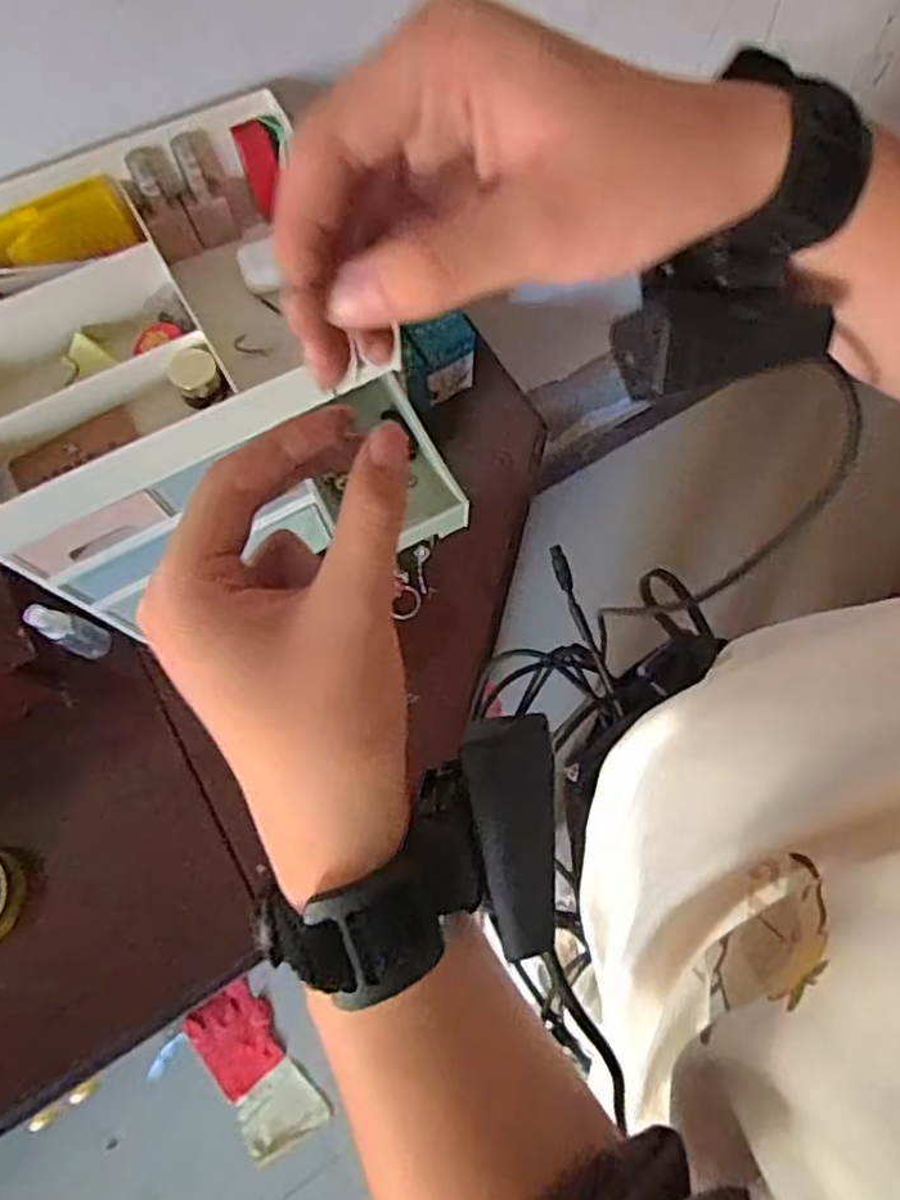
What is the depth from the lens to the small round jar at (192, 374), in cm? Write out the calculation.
Opposite edges: (180, 350), (212, 404)
Physical size parallel to the image plane: about 4.5 cm
Size in the image = sqrt((212 - 180)^2 + (404 - 350)^2) = 63 px
Focal length: about 750 px
Distance = focal length * physical size / size in the image = 750 * 4.5 / 63 = 53.6 cm
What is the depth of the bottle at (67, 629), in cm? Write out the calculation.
Opposite edges: (25, 608), (110, 651)
Physical size parallel to the image plane: about 8.9 cm
Size in the image = sqrt((110 - 25)^2 + (651 - 608)^2) = 95 px
Distance = focal length * physical size / size in the image = 750 * 8.9 / 95 = 70.3 cm
